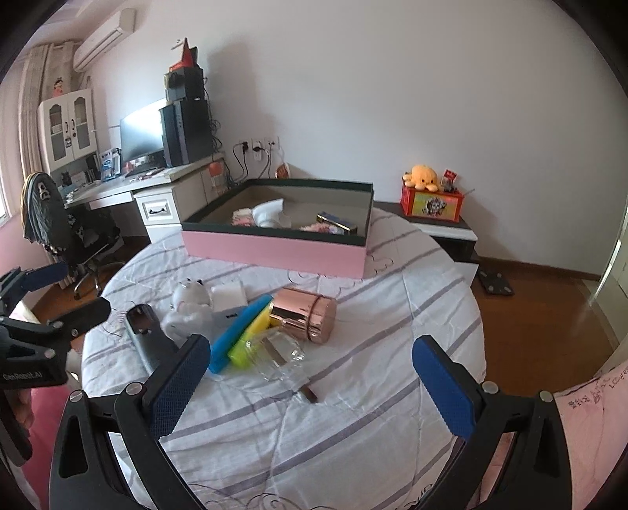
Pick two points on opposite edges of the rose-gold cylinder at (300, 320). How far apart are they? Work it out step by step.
True size ~ 4.4 cm
Edges: (296, 338), (307, 291)
Size in the image = sqrt((307 - 296)**2 + (338 - 291)**2) = 48 px
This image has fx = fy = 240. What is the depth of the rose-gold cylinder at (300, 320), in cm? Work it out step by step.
Distance = focal length * true size / size in the image = 240 * 4.4 / 48 = 22.0 cm
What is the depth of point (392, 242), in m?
0.367
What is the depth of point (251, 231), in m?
0.308
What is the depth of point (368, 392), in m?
0.176
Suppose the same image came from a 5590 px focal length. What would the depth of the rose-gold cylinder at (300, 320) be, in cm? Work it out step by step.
Distance = focal length * true size / size in the image = 5590 * 4.4 / 48 = 512.4 cm
